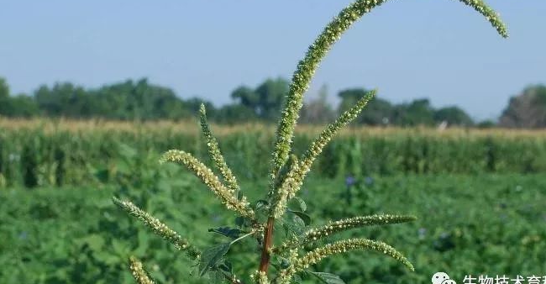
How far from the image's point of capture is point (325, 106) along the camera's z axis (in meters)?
58.6

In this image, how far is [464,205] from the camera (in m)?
15.3

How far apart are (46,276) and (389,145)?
28984 millimetres

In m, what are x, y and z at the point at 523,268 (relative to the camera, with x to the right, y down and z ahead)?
(1.90, 0.96, 6.80)

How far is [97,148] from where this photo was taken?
27305mm

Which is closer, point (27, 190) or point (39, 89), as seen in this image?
point (27, 190)

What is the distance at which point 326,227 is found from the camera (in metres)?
1.40

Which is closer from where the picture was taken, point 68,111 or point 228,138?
point 228,138

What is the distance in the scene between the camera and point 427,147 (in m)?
35.7

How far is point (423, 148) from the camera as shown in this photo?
117ft

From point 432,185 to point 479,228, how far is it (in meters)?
11.7

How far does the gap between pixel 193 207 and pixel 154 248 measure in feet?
8.56

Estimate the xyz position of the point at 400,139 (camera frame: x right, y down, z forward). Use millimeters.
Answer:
(4984, -82, 35012)

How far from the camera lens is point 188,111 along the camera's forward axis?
56502mm

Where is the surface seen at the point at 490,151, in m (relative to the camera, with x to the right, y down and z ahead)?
(9.36, 0.42, 38.47)

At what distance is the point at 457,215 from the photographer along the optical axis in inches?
465

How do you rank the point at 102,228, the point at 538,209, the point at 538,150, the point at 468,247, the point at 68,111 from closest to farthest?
the point at 102,228 < the point at 468,247 < the point at 538,209 < the point at 538,150 < the point at 68,111

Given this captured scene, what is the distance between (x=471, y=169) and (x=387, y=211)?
81.2 feet

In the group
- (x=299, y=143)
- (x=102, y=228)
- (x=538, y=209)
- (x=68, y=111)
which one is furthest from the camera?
(x=68, y=111)

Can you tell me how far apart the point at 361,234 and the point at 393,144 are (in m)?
27.4

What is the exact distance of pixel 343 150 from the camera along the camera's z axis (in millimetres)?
31007

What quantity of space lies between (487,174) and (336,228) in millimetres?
32272
